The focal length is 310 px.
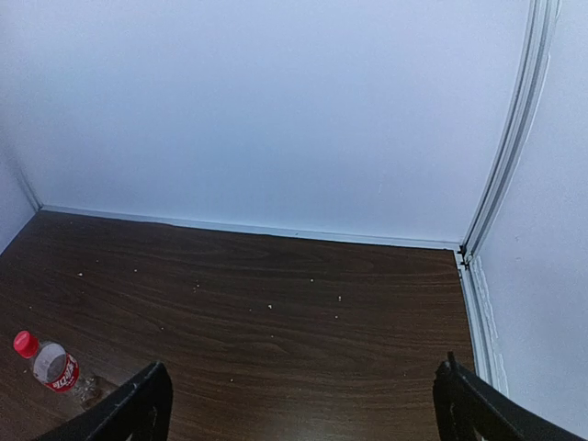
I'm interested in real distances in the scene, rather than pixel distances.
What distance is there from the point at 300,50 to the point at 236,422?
0.521 meters

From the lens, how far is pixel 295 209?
23.33 inches

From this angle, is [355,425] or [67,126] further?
[67,126]

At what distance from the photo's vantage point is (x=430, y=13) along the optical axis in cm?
34.0

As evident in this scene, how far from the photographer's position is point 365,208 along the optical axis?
0.567 meters

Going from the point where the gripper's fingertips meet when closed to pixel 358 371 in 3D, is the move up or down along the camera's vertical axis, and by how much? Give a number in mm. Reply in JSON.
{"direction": "down", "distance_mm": 159}

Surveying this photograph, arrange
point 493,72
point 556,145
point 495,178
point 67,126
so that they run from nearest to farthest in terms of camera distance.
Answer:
point 556,145, point 493,72, point 495,178, point 67,126

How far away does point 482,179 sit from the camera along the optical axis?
1.595ft

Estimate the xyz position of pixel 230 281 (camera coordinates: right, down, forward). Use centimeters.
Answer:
(-11.9, 10.9, 52.5)

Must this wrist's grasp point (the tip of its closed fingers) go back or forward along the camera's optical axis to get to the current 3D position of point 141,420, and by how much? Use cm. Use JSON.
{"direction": "back", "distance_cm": 2.1}

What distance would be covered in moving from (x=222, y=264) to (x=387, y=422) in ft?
1.252

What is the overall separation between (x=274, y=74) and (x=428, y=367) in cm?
48.9

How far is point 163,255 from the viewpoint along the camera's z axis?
57.2cm

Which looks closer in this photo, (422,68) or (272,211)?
(422,68)

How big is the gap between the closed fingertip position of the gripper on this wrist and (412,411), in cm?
35.4

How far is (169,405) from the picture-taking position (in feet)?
0.295

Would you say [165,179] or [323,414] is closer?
[323,414]

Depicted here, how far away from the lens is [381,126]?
46.3cm

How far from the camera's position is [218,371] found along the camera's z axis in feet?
1.307

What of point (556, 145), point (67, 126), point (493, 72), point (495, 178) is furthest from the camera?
point (67, 126)

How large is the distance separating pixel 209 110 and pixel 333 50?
0.227 meters

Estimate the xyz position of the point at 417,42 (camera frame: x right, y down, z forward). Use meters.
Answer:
(0.168, -0.248, 0.371)

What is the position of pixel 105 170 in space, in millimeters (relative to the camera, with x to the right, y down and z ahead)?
(-440, -109, 611)

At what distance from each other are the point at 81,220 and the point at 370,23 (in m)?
0.771

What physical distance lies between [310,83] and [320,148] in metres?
0.112

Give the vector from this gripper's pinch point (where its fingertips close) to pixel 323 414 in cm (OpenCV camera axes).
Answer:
(3.1, 20.0, 25.7)

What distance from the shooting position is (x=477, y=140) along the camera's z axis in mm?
443
